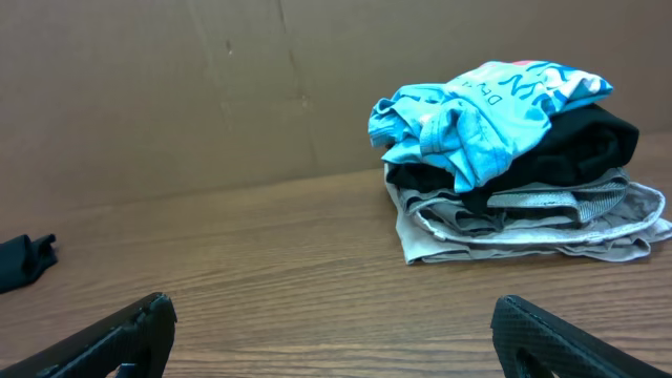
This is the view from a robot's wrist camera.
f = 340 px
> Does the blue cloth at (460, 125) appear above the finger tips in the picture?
Yes.
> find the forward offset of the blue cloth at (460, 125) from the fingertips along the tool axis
Approx. 25.0 cm.
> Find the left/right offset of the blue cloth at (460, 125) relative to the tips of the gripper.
Right by 12.0 cm.
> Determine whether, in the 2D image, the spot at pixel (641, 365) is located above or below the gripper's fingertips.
Below.
